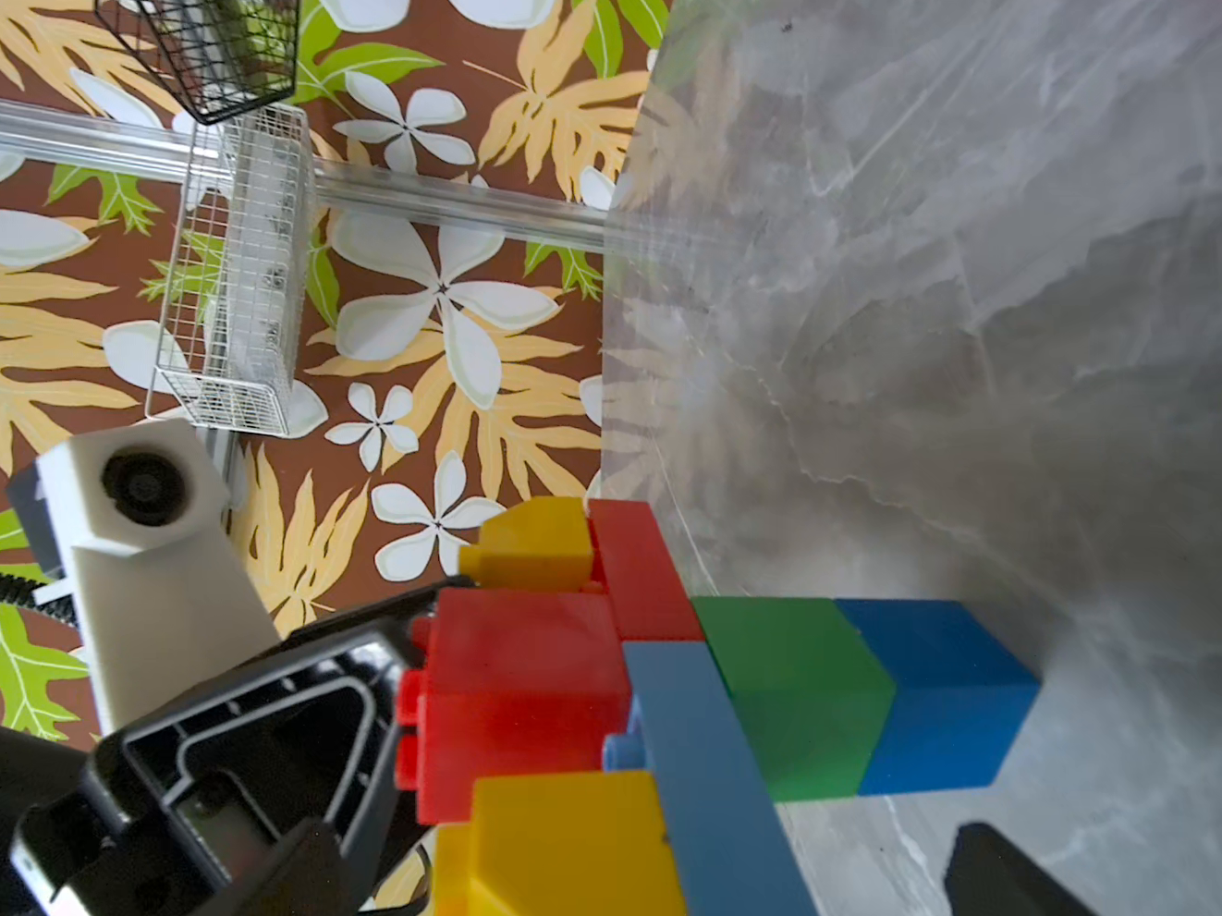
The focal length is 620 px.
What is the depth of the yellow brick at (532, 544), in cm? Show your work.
True size ≈ 3.0 cm
Edge pixels: (475, 544), (592, 544)
Size in pixels = 592 - 475 = 117 px
Distance from the camera = focal length · true size / size in pixels = 620 · 3.0 / 117 = 15.9 cm
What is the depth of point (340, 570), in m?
0.678
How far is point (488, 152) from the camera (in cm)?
70.8
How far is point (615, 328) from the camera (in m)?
0.660
